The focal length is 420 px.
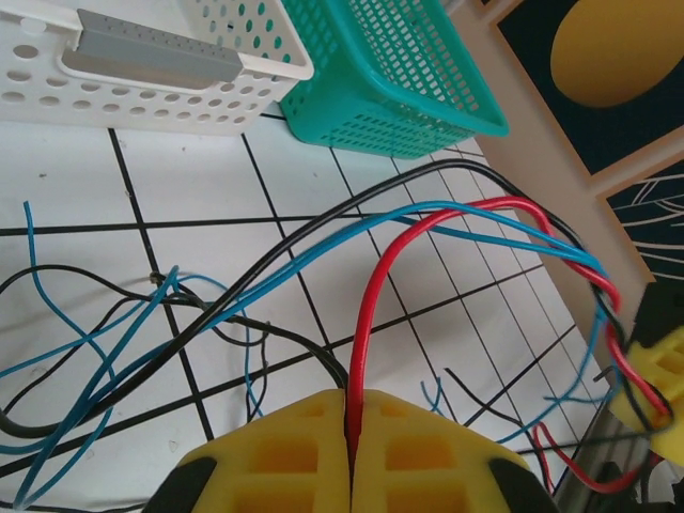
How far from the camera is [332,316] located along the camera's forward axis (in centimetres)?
30.5

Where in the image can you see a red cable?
(369, 310)

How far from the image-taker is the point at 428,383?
34.2cm

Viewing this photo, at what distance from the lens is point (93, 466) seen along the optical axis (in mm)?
174

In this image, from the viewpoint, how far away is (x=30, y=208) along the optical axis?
202 millimetres

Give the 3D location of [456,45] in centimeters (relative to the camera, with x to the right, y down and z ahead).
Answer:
(13.4, -24.5, 48.2)

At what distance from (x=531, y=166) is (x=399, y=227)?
0.414 m

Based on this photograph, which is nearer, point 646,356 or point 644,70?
point 646,356

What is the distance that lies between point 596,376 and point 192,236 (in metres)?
0.582

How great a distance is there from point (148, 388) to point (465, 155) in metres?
0.564

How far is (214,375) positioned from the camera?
0.744ft

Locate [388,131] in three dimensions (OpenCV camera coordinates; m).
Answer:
(0.044, -0.115, 0.384)

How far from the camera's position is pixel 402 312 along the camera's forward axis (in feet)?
1.185

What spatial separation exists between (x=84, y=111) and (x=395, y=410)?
22.9cm

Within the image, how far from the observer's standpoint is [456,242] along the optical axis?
49.0 cm

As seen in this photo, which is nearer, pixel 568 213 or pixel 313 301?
pixel 313 301

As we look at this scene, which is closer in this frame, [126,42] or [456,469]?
[456,469]

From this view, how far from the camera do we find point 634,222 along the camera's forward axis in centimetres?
62.9
